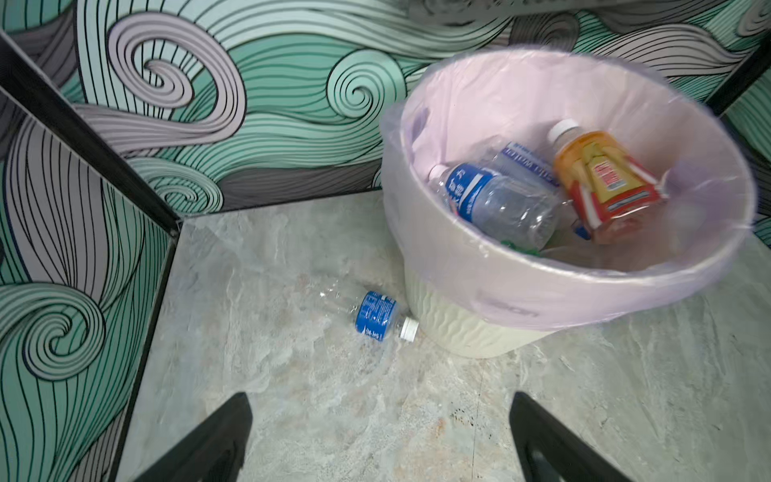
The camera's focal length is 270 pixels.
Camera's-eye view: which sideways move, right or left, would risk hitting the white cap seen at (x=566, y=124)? Right.
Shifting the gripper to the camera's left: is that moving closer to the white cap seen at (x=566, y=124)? No.
